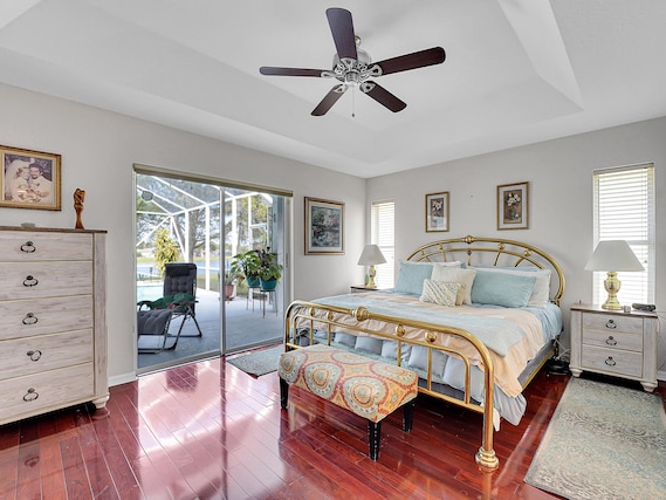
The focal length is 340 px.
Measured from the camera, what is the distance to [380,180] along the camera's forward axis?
5655 millimetres

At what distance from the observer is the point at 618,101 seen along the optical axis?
112 inches

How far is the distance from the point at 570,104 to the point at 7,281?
4713 mm

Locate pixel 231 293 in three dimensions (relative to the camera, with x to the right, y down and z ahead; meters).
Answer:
(-1.25, 0.54, 4.18)

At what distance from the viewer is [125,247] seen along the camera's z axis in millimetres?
3282

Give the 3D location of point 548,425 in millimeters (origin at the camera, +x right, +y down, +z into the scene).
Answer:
(1573, 1282, 2417)

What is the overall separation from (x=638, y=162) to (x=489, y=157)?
1.49 meters

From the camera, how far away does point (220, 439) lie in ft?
7.55

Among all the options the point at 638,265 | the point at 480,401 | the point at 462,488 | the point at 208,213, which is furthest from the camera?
the point at 208,213

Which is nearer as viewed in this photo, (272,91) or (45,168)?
(45,168)

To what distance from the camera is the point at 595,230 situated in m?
3.56

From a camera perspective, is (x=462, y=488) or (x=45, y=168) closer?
(x=462, y=488)

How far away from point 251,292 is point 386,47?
3190 millimetres

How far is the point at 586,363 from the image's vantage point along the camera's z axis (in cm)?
320

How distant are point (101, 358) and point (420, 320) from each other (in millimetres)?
2549

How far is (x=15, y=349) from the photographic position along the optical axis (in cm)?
238

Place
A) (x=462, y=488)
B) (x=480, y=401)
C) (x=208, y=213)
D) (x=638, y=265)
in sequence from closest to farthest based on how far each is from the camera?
1. (x=462, y=488)
2. (x=480, y=401)
3. (x=638, y=265)
4. (x=208, y=213)

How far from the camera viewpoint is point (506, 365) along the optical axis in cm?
215

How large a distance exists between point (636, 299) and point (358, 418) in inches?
121

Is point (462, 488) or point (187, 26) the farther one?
point (187, 26)

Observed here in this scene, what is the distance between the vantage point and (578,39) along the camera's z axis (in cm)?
201

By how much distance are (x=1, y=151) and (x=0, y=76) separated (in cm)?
55

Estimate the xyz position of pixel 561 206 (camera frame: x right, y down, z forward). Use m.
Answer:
(2.59, -0.49, 3.76)
